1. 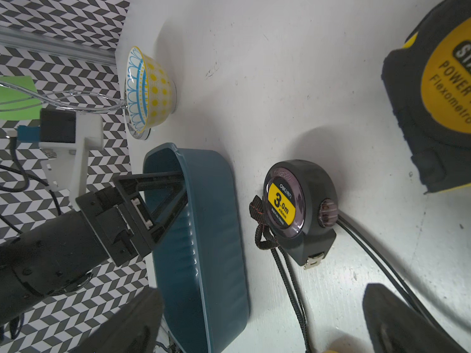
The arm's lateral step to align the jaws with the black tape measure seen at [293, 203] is 0.028 m to the right.
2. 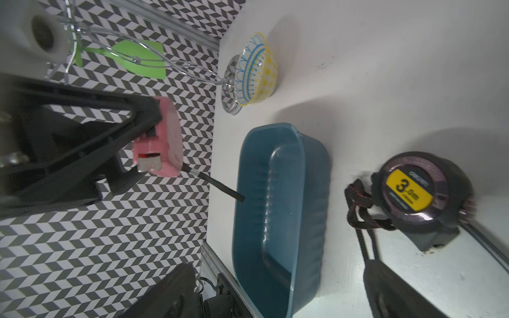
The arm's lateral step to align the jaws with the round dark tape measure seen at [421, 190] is 0.107 m to the right.
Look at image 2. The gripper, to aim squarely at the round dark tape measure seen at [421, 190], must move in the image up.
